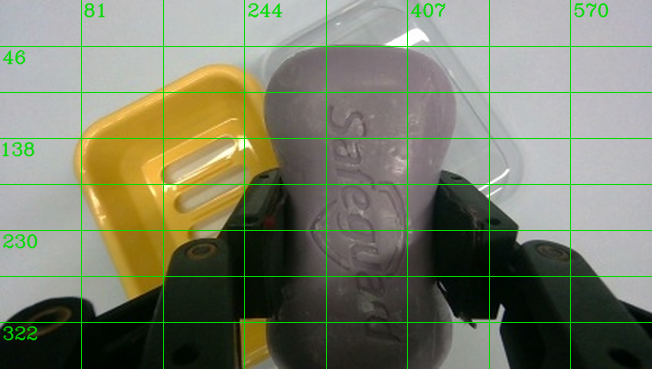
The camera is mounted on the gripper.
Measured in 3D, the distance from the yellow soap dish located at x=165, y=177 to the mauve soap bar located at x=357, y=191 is 13.5 cm.
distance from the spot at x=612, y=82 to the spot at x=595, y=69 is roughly 1.1 cm
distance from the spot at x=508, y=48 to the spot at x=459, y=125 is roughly 5.4 cm
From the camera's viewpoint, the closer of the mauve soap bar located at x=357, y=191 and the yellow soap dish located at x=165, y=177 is the mauve soap bar.
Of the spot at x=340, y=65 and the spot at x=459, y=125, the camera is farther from the spot at x=459, y=125.
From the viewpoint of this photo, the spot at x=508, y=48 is 18.6 cm away.
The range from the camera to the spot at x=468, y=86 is 18.4 cm.
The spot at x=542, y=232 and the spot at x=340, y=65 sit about 15.8 cm from each other.
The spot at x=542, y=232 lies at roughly 17.3 cm from the camera.
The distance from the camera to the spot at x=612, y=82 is 18.2 cm.
